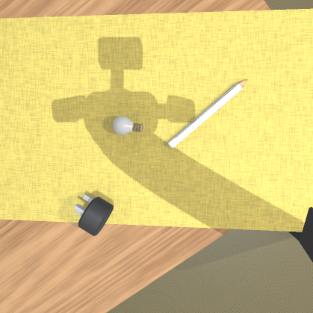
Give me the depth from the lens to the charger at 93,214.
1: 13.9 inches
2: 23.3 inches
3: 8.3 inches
1
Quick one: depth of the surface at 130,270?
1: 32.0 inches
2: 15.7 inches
2
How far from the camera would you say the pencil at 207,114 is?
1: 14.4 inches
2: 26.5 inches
1
